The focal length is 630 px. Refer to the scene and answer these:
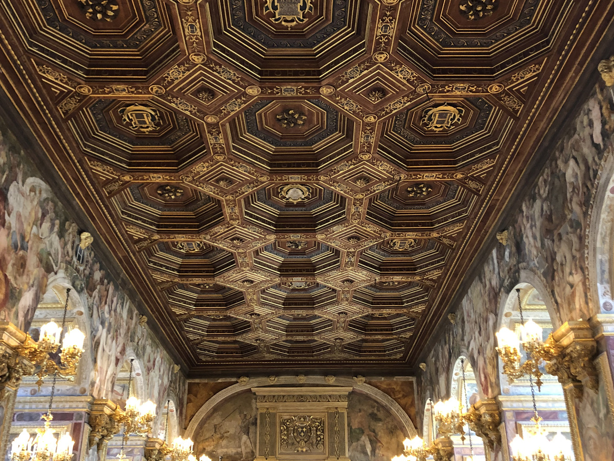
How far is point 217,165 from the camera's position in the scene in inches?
465

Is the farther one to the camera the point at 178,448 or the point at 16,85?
the point at 178,448

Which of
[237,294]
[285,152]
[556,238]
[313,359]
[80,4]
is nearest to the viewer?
[80,4]

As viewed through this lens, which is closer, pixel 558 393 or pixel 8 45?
pixel 8 45

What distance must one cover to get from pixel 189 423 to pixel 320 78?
1782 cm

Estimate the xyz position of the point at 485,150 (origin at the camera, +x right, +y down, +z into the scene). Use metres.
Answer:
(3.17, -1.42, 11.21)

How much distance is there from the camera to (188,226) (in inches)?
558

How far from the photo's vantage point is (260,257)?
52.6 feet

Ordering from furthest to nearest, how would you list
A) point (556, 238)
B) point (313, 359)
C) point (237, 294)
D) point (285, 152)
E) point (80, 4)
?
point (313, 359) > point (237, 294) > point (285, 152) > point (556, 238) > point (80, 4)

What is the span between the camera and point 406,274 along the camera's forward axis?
16.6 m

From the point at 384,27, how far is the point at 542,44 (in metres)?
2.21

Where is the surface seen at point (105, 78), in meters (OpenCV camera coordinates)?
(-2.96, -2.24, 9.37)

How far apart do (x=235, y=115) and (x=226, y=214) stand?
353cm

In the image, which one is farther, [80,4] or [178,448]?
[178,448]

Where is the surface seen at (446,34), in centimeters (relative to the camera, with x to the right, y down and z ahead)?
(196, -275, 892)

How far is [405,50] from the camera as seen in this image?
9079mm

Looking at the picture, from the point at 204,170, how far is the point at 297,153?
179cm

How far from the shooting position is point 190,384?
80.6 feet

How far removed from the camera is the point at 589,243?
8.67 metres

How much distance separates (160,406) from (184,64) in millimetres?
13720

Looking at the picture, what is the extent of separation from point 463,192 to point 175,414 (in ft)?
46.8

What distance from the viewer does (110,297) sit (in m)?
14.8

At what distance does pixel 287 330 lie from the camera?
69.5 feet
